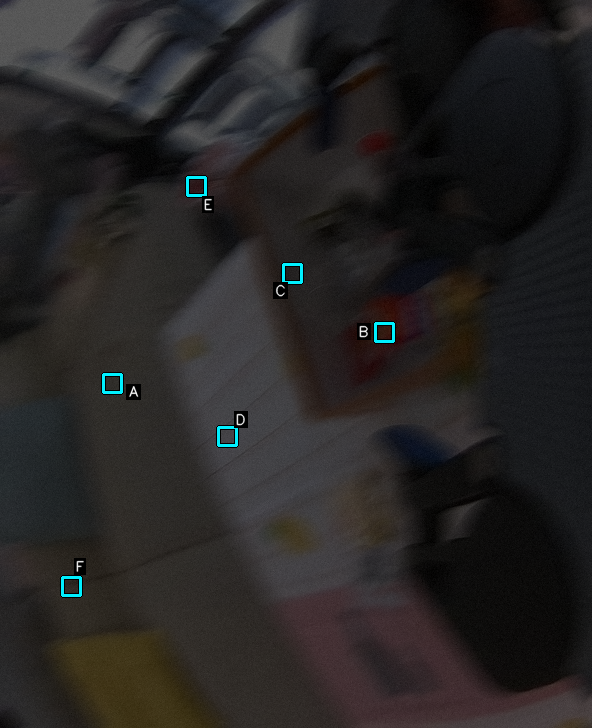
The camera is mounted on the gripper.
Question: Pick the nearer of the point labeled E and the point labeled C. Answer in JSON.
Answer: {"answer": "point labeled C"}

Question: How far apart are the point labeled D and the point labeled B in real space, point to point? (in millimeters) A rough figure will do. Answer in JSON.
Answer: {"answer_mm": 294}

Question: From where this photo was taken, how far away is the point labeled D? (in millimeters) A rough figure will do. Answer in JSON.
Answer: {"answer_mm": 480}

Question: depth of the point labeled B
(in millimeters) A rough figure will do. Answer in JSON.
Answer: {"answer_mm": 295}

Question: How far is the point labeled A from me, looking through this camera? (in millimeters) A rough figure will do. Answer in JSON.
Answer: {"answer_mm": 701}

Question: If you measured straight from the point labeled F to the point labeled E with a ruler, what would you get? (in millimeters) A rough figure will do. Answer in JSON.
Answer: {"answer_mm": 1313}

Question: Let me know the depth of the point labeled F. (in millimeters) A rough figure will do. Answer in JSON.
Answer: {"answer_mm": 669}

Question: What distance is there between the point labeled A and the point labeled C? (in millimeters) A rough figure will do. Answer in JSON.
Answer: {"answer_mm": 578}

